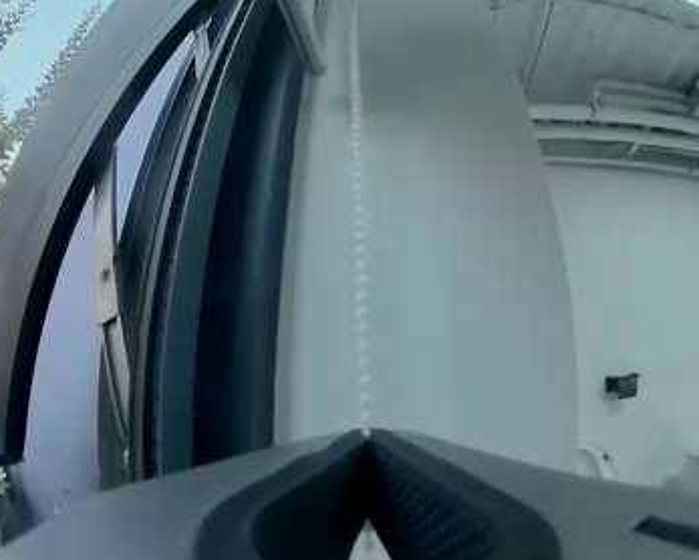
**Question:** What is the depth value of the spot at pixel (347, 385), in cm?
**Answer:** 22.0

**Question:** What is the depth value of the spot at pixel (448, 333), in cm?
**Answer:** 21.3

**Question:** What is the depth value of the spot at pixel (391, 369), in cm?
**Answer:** 21.6

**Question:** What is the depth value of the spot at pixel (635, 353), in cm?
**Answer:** 140.9

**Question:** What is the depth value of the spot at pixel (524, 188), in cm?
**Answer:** 22.3

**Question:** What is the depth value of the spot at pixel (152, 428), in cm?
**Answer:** 15.7

